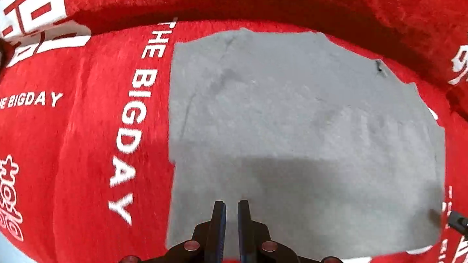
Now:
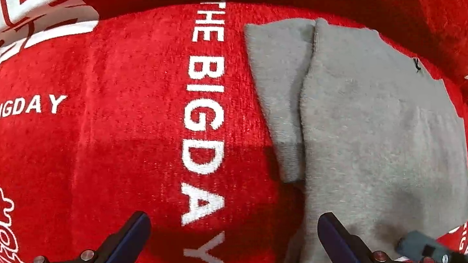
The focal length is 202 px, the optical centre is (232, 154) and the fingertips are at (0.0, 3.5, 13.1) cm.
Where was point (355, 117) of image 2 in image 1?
[246, 116]
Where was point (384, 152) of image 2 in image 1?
[274, 150]
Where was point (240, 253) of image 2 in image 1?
[141, 211]
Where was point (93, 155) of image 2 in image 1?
[73, 139]
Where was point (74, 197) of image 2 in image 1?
[59, 166]
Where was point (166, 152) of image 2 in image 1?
[108, 137]
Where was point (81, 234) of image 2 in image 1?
[59, 192]
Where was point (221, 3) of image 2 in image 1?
[172, 23]
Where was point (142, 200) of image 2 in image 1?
[91, 167]
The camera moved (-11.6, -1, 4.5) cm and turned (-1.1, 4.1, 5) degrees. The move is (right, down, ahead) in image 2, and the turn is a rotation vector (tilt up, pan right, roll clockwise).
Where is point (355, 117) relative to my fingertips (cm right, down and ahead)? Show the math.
Same point in image 1: (246, 116)
Lens distortion: too large to triangulate
Estimated depth ≈ 15.7 cm
Right of the camera ≈ 11.1 cm
Down from the camera ≈ -3.4 cm
From the fingertips = (right, down, depth) − fingertips = (11.1, -3.4, 15.7) − (0.0, 3.5, 13.1) = (11.1, -6.9, 2.6) cm
Would the fingertips close on that exact spot? no
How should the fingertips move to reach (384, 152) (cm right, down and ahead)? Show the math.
Same point in image 1: (274, 150)
Lens distortion: too large to triangulate
Estimated depth ≈ 15.3 cm
Right of the camera ≈ 14.5 cm
Down from the camera ≈ -0.2 cm
From the fingertips = (right, down, depth) − fingertips = (14.5, -0.2, 15.3) − (0.0, 3.5, 13.1) = (14.5, -3.7, 2.2) cm
Would the fingertips close on that exact spot? no
